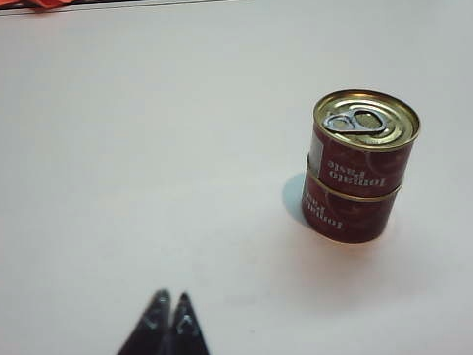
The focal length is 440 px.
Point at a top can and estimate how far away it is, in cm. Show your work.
Position in the image: (365, 120)
Opposite edges: (313, 111), (419, 129)
Size in the image = √((419 − 313)² + (129 − 111)²) = 108 px
Physical size ≈ 5.4 cm
Distance from the camera = focal length × physical size ÷ size in the image = 440 × 5.4 ÷ 108 = 22.0 cm
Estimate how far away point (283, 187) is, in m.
0.30
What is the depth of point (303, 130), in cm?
35.1
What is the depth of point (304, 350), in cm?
21.2
